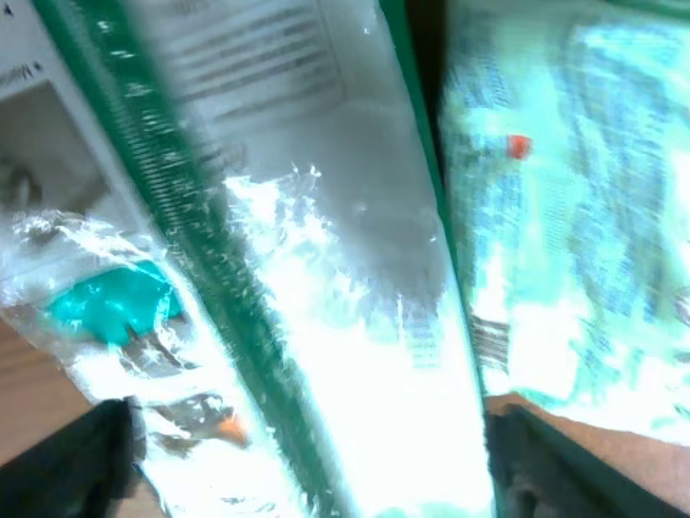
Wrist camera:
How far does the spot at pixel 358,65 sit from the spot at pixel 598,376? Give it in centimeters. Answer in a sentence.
The direct distance between the spot at pixel 598,376 and the spot at pixel 358,65 works out to 9.2 centimeters.
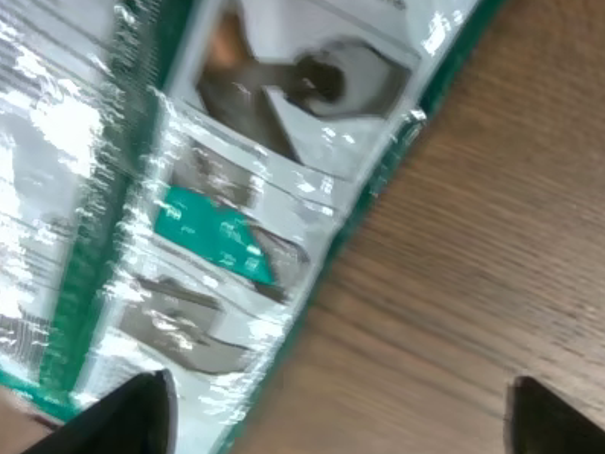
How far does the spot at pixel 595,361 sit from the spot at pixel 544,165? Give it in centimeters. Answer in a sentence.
The direct distance between the spot at pixel 544,165 and the spot at pixel 595,361 works out to 6.8 centimeters.
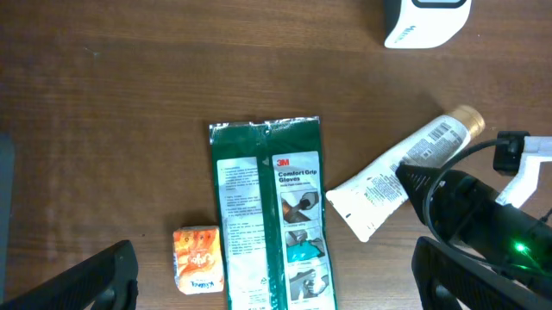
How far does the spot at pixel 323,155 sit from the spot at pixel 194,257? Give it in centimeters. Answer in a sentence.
The direct distance between the spot at pixel 194,257 and the spot at pixel 323,155 works out to 20.4 centimeters.
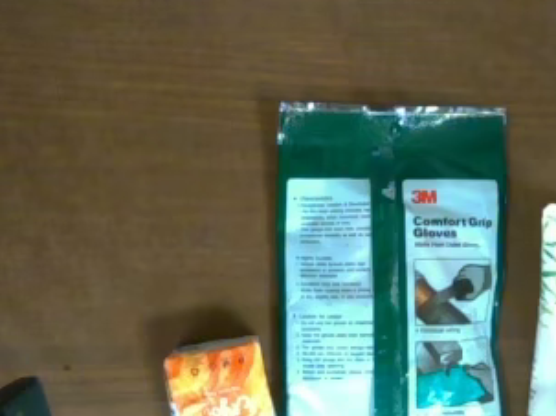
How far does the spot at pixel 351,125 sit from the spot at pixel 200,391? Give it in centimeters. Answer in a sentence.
The direct distance between the spot at pixel 200,391 and the spot at pixel 351,125 works out to 17.7 centimeters.
